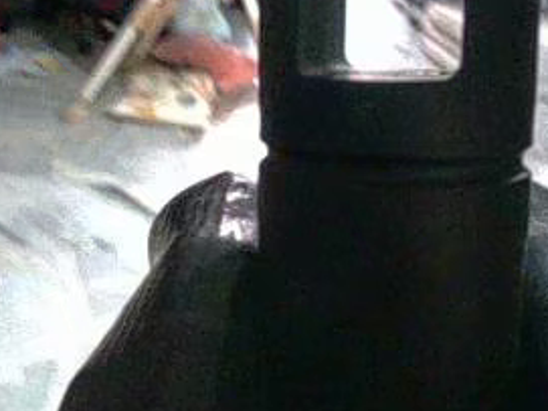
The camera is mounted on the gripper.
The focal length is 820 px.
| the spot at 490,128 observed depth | 0.061 metres. |
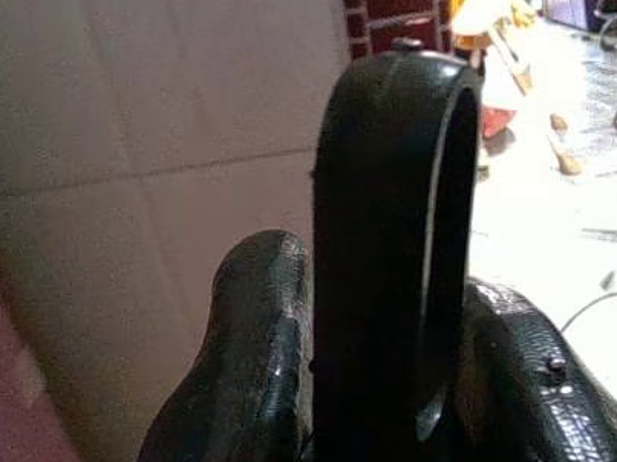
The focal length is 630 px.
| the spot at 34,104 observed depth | 0.459 metres. |
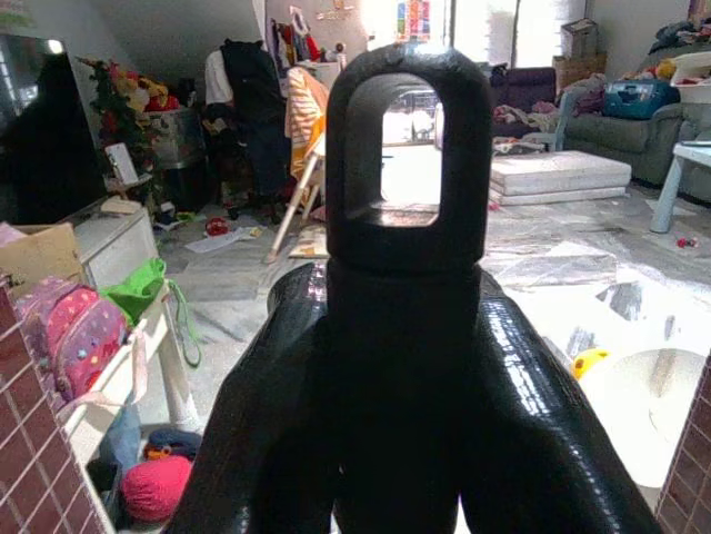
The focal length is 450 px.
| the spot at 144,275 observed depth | 1.011 metres. |
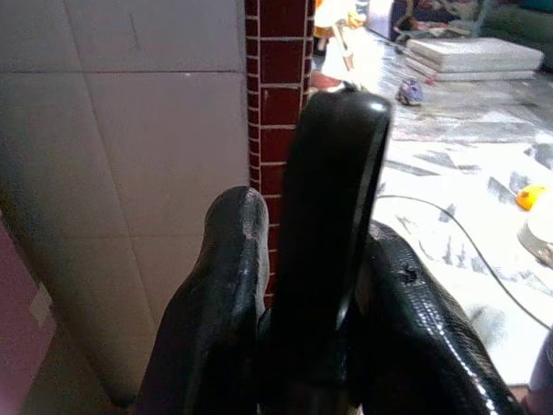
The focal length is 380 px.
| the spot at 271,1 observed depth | 0.353 metres. |
